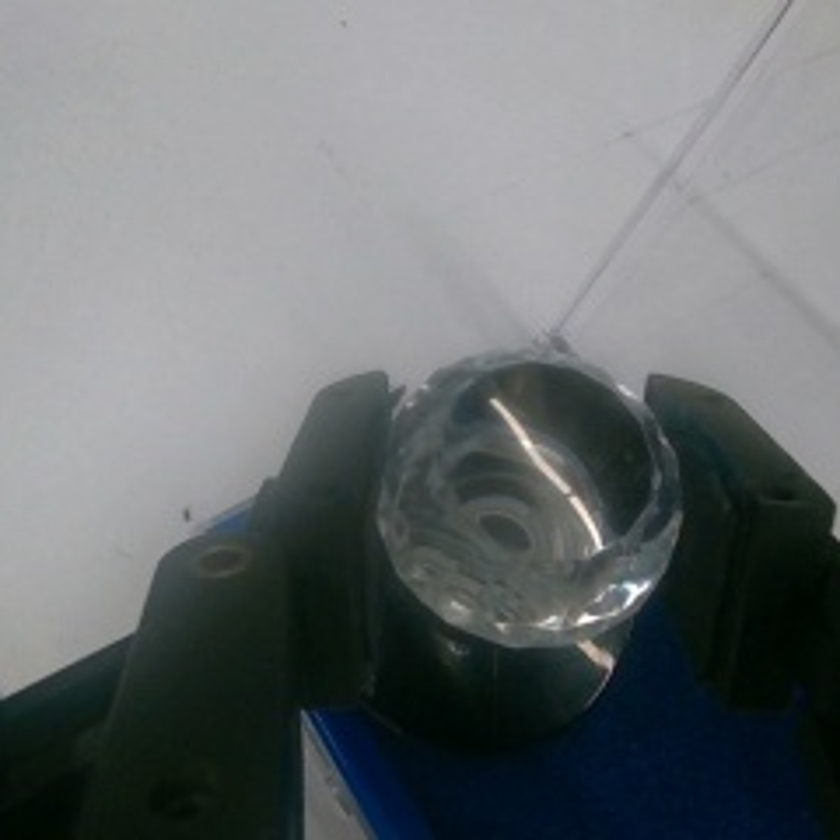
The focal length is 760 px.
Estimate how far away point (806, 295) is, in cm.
20.3
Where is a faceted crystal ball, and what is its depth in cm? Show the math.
Pixel: (530, 498)
Opposite edges: (530, 351), (530, 645)
Span in the image = 645 - 351 = 294 px
Physical span: about 3.5 cm
Distance = focal length * physical span / span in the image = 760 * 3.5 / 294 = 9.0 cm
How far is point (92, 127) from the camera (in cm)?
20.5
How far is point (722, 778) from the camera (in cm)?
13.0
